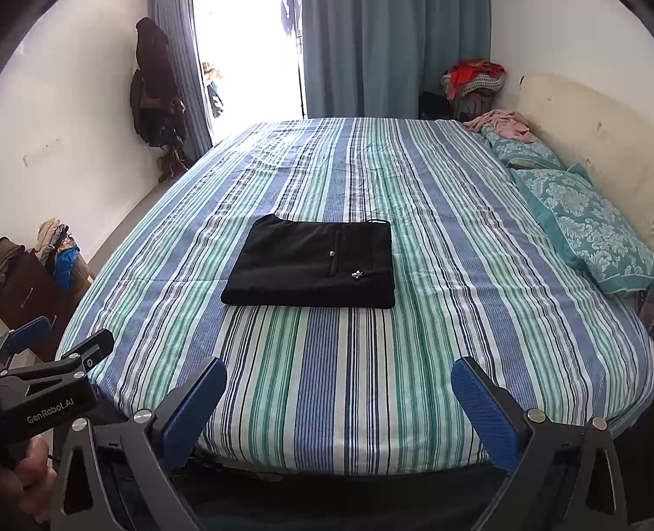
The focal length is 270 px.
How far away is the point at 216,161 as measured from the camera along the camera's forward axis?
1.125 meters

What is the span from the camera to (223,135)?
2.813 m

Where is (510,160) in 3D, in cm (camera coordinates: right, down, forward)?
(79.8, -47.8, 90.2)

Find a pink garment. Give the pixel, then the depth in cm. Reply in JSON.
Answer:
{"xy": [502, 125], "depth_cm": 109.0}

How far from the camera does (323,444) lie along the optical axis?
0.292 metres

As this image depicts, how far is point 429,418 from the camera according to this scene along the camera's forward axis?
0.300 m

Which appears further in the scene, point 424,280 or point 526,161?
point 526,161

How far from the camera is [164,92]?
162.9 centimetres

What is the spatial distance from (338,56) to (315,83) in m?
0.339

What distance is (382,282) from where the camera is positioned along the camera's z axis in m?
0.444

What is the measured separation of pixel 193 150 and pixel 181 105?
56.8cm

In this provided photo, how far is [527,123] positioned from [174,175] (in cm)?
296.0

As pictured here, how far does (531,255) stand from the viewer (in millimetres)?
538

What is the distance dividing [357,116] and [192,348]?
2.419 metres

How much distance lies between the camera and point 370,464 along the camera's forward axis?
276mm

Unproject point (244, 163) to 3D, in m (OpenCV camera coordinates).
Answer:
(-0.353, -0.440, 1.046)

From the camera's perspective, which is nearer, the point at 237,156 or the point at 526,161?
the point at 526,161

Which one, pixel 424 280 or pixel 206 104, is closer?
pixel 424 280
